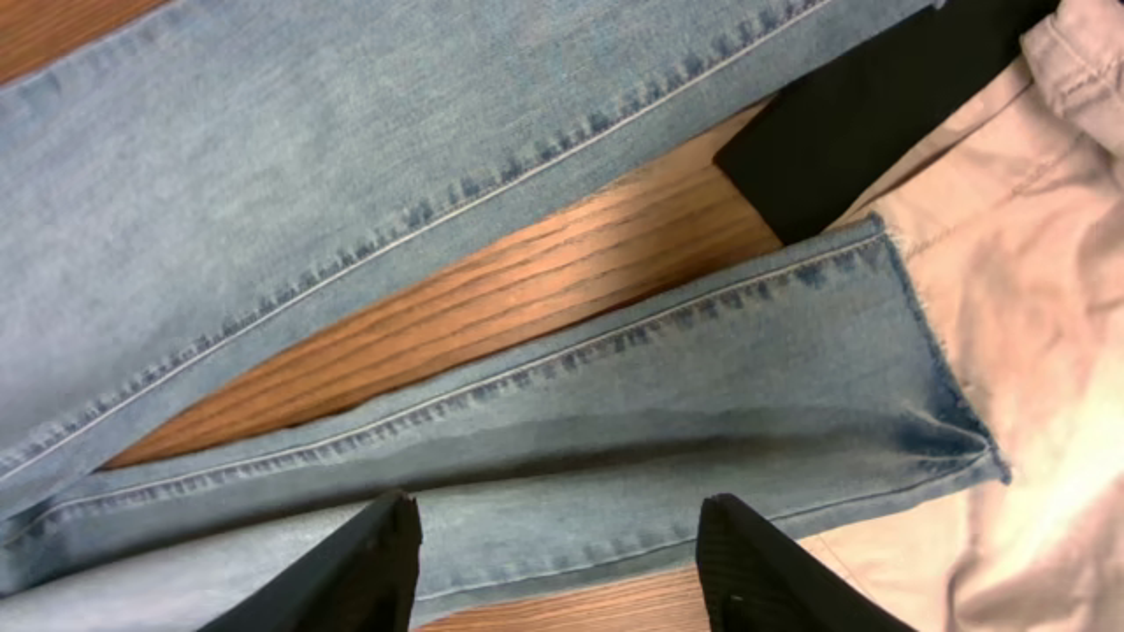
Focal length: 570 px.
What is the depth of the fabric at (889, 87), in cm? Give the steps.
Physical size ≈ 4.4 cm
Endpoints: (855, 49), (928, 130)
Size in the image = √((928 - 855)² + (130 - 49)²) = 109 px
Depth = focal length × physical size / size in the image = 570 × 4.4 / 109 = 23.0 cm
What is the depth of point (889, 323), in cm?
24.8
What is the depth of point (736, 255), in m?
0.26
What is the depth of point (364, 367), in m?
0.31
